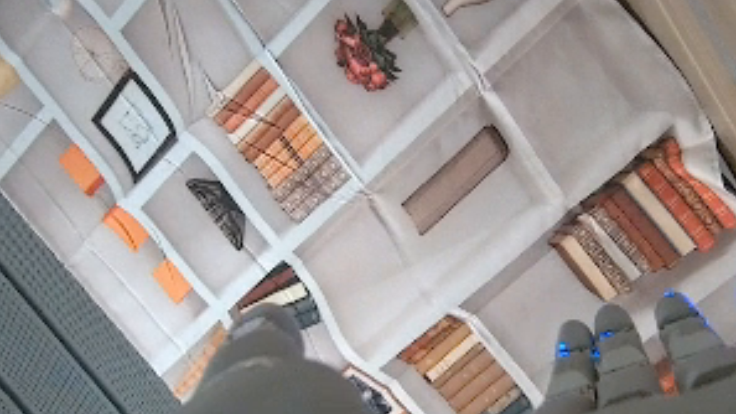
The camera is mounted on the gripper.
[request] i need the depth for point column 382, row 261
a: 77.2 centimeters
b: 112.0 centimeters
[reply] a
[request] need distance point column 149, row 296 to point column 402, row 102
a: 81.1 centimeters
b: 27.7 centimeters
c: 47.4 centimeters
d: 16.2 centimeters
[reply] c
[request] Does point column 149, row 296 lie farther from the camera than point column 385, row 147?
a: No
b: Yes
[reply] b
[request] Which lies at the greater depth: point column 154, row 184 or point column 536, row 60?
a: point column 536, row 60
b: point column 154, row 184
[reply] b
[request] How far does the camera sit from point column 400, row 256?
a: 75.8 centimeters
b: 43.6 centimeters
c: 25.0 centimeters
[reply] a
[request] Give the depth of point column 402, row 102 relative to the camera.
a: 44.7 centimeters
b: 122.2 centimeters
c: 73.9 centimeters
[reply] c
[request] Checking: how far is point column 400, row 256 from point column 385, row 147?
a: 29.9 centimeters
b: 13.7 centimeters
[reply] b
